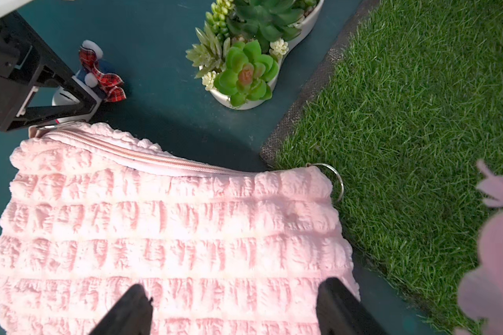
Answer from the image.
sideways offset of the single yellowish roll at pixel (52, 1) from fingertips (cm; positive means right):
no single yellowish roll visible
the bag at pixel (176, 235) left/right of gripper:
left
